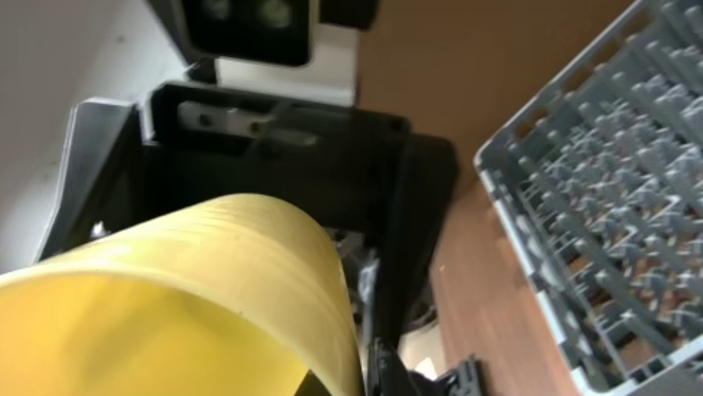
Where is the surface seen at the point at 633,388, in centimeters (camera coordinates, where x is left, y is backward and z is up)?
(-20.0, -32.9, -13.5)

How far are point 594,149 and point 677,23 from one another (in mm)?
189

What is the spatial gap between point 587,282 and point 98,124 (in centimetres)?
52.1

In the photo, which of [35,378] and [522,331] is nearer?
[35,378]

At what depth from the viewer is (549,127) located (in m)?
0.72

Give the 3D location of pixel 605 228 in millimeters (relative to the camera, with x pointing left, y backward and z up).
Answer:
(-297, -539, -35)

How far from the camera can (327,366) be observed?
0.219 feet

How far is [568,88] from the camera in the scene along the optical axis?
2.310 feet

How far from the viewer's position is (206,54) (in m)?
0.16

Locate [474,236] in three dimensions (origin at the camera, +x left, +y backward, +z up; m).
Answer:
(-0.216, -0.816, -0.068)

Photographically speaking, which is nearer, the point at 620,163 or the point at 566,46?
the point at 620,163

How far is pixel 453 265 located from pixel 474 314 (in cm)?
14.1

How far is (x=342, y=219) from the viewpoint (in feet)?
0.61

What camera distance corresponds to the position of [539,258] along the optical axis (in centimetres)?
54.6

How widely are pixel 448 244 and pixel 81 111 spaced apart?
78.8 cm

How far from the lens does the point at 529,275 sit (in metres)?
0.48

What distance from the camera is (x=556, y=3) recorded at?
0.78 m

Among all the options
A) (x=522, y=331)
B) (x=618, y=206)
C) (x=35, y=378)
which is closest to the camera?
(x=35, y=378)

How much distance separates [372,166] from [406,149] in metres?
0.02

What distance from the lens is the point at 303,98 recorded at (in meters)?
0.18

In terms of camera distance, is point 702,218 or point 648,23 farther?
point 648,23

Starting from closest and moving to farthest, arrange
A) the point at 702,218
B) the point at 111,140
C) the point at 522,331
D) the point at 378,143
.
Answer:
1. the point at 111,140
2. the point at 378,143
3. the point at 702,218
4. the point at 522,331

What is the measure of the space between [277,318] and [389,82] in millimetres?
836
